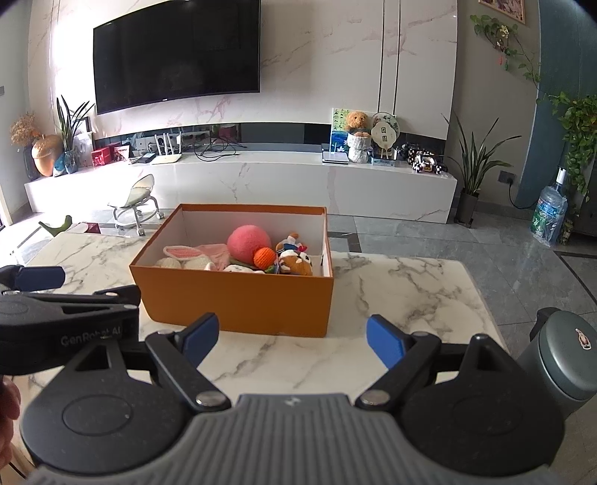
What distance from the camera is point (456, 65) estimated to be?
1.263 m

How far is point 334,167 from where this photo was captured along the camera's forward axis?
147.5 cm

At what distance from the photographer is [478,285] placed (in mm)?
1116

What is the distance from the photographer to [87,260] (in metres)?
0.550

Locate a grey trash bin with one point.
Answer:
(567,358)

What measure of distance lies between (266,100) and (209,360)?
1573 mm

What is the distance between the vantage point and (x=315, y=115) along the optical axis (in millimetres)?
1558

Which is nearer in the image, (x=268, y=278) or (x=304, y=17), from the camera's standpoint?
(x=268, y=278)

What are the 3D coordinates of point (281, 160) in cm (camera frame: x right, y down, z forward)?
(-7.2, -51.1, 152.1)

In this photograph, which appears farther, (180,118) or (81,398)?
(180,118)

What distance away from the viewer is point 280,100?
1.514 m

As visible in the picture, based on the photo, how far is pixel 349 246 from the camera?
136.1 centimetres

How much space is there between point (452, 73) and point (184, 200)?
1.890 metres

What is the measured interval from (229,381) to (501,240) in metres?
1.852

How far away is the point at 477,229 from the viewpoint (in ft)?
5.132

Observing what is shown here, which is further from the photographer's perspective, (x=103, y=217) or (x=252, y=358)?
(x=103, y=217)

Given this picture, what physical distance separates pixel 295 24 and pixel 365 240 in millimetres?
1323

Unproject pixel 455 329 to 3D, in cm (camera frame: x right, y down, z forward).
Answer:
(28.2, 13.7, 41.6)

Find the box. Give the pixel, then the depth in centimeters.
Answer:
[239,302], 38.0 centimeters
